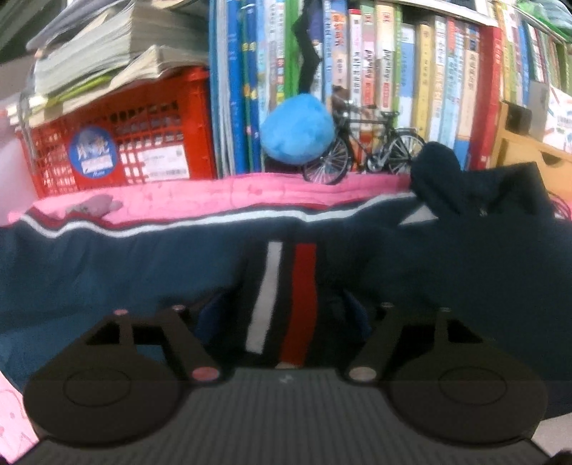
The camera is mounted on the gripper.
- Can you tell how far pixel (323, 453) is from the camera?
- 3.6 centimeters
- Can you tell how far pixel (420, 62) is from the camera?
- 25.0 centimeters
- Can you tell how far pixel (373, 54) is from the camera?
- 24.5 centimeters
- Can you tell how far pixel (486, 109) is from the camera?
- 24.3 centimeters
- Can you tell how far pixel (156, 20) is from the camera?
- 17.6 centimeters
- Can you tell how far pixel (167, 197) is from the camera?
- 27.1 centimeters
